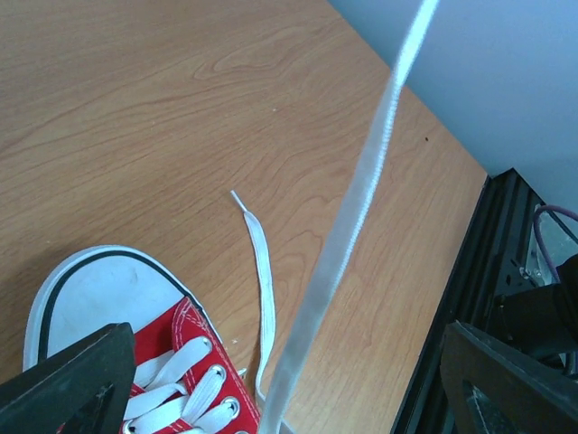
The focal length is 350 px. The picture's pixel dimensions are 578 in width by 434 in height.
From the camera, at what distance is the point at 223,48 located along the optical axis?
35.9cm

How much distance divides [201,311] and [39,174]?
134mm

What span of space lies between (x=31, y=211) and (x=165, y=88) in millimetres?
149

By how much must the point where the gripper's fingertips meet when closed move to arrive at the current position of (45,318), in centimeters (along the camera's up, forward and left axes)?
(-0.9, 5.8, 10.6)

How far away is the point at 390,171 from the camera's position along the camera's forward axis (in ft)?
1.334

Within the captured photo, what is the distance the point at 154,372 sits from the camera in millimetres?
164

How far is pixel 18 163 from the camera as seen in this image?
214mm

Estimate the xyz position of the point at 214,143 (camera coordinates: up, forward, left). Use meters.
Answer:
(0.063, 0.297, 0.060)

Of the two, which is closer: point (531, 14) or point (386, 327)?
point (386, 327)

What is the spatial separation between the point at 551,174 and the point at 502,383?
0.611 metres

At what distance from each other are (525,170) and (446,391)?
59.1cm

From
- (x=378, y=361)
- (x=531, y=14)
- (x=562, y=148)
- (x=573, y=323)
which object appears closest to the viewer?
(x=378, y=361)

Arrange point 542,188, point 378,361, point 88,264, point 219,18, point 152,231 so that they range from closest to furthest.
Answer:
point 88,264, point 152,231, point 378,361, point 219,18, point 542,188

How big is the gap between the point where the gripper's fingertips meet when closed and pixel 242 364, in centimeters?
14.7

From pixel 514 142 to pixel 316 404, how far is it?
1.696 feet

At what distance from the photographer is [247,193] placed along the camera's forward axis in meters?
0.291

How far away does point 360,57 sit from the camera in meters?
0.498

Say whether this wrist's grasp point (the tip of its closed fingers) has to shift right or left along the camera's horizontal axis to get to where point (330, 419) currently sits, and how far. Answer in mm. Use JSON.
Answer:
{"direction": "right", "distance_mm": 30}

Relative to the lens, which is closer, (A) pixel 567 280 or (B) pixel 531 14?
(A) pixel 567 280

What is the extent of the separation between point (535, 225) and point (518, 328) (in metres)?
0.249

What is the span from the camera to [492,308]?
0.368 meters

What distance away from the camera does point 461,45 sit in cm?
51.8

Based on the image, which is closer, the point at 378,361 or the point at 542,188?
the point at 378,361

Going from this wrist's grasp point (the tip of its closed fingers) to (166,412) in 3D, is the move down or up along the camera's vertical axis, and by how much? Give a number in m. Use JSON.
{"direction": "down", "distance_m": 0.052}

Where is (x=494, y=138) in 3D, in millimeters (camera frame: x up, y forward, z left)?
(128, 559, -333)

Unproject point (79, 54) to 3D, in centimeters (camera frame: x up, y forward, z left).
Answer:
(12.7, 27.1, 16.0)

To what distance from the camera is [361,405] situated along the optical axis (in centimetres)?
25.5
